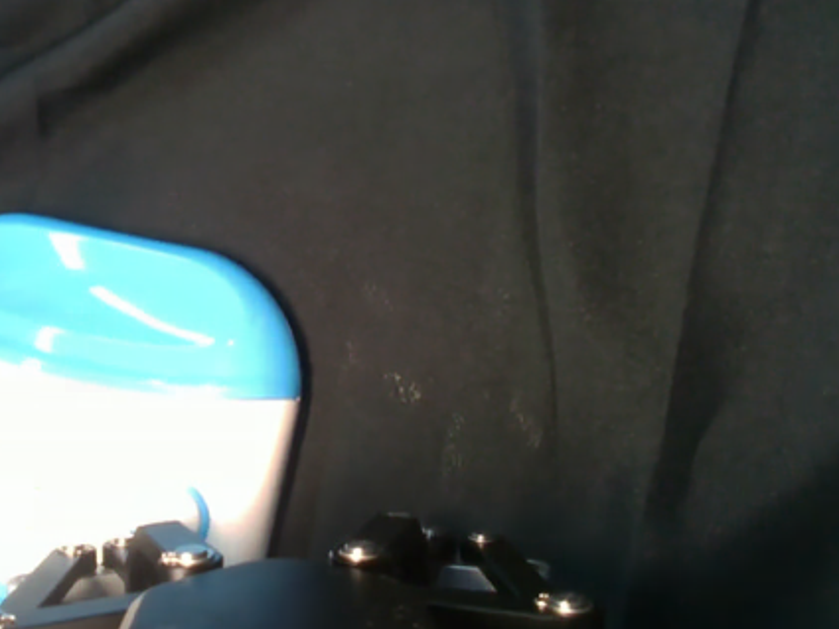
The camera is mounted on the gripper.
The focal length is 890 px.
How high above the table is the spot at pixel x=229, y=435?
2.0 cm
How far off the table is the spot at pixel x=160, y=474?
2.2 cm
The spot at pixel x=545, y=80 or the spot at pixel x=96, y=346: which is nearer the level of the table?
The spot at pixel x=545, y=80
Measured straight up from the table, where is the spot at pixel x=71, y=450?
2.5 cm
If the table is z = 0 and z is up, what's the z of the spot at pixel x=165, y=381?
2.1 cm
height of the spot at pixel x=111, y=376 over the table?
2.2 cm
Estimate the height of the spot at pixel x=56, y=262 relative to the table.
1.6 cm
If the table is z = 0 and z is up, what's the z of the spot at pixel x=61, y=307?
1.9 cm
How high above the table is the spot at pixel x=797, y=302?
0.0 cm
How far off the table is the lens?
29.2 cm
